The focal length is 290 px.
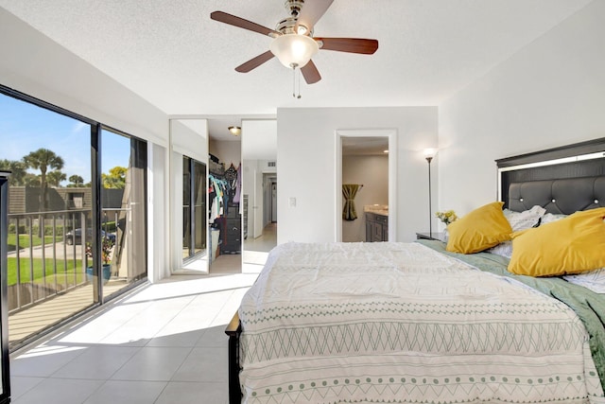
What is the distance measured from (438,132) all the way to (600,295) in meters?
3.10

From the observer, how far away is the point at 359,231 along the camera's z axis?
6293mm

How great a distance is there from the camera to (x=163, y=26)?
211cm

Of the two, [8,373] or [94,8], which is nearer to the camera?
[8,373]

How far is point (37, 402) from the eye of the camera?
1657 millimetres

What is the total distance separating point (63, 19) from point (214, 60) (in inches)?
41.4

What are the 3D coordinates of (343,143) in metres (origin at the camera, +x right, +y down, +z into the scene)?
(0.72, -1.03, 5.11)

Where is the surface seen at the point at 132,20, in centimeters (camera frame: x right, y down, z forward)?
(-119, -127, 205)

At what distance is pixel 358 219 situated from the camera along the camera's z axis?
6.26 meters

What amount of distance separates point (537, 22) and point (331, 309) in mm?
2502

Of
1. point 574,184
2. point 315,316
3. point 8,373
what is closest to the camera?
point 315,316

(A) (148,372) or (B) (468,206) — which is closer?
(A) (148,372)

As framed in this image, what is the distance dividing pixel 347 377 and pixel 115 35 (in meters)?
2.74

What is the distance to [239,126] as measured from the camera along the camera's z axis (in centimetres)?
447

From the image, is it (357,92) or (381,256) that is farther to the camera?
(357,92)

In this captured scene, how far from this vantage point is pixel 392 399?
1.09m

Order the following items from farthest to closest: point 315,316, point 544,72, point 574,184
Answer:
point 544,72 > point 574,184 > point 315,316

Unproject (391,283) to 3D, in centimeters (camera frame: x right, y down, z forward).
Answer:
(44, 40, 143)

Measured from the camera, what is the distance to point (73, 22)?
2061 mm

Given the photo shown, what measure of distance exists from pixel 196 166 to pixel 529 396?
4588 mm

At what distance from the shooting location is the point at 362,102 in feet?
12.5

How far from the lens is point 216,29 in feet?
7.12

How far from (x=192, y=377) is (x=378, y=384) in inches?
52.9
